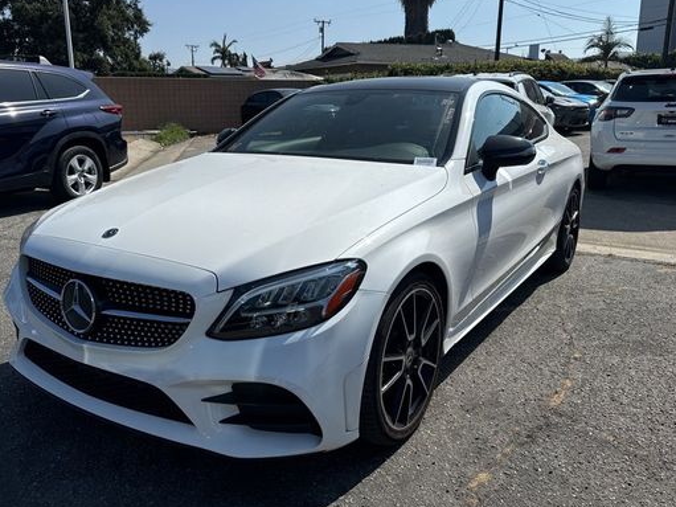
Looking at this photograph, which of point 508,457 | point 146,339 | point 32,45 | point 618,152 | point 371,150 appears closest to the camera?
point 146,339

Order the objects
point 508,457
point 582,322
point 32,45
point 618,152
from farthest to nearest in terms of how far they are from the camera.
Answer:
point 32,45, point 618,152, point 582,322, point 508,457

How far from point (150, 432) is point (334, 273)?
2.92 ft

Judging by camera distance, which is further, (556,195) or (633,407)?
(556,195)

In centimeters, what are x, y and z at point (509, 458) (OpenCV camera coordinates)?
(75, 89, 286)

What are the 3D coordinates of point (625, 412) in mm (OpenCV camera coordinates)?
(1418, 784, 3280)

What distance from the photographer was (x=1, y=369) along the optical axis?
3.57 m

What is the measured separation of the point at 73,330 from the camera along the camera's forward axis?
252cm

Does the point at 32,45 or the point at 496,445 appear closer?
the point at 496,445

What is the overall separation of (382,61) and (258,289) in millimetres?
46717

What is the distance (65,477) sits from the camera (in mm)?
2637

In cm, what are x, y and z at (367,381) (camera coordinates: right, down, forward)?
(11, 49, 251)

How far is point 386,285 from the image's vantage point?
8.26 feet

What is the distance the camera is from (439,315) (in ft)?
9.94

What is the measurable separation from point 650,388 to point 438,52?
162 feet

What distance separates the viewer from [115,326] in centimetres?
243

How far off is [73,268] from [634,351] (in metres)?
3.24

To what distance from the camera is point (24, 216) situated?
7.48 m

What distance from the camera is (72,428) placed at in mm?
2977

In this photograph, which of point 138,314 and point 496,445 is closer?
point 138,314

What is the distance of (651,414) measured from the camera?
326cm

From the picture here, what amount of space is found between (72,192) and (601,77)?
118ft

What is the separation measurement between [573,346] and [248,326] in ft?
8.34
